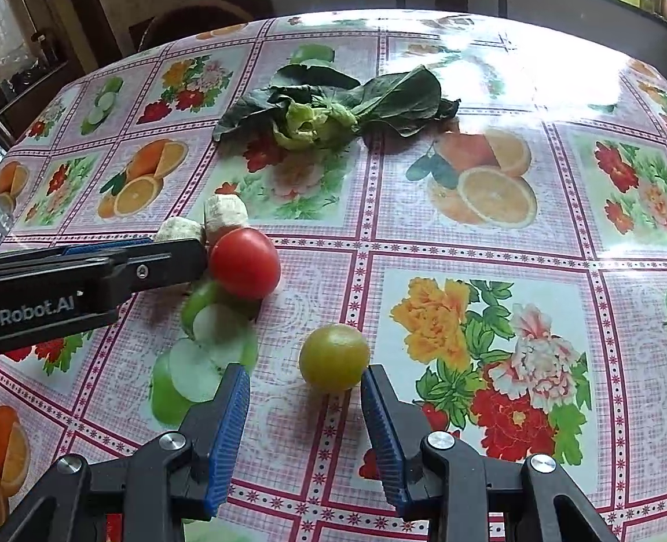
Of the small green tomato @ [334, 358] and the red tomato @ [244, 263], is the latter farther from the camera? Yes.
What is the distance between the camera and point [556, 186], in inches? About 7.1 inches from the camera.
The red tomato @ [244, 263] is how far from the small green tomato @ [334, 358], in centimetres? Straight line: 6.1 centimetres.
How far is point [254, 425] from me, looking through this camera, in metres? Looks like 0.129 metres.
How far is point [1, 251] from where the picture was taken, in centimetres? Approximately 24.3 centimetres.
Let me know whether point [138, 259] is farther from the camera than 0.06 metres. Yes.
